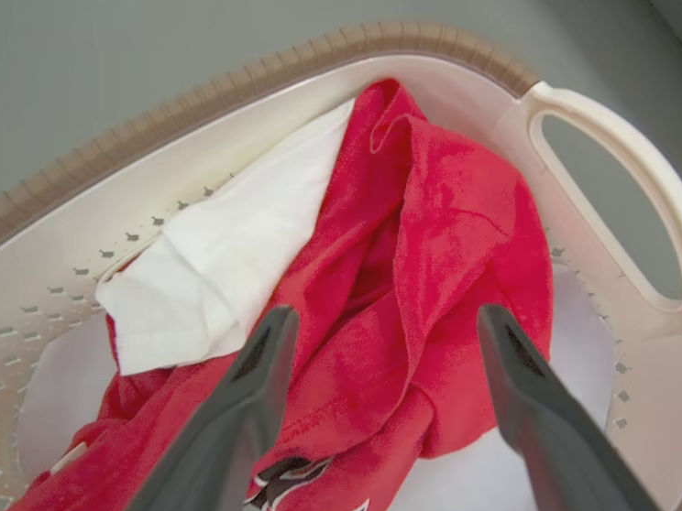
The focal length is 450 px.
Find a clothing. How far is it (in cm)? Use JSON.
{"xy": [182, 298], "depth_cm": 19.2}
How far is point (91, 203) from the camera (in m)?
0.167
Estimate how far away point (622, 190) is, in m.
0.355
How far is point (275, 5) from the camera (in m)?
0.349
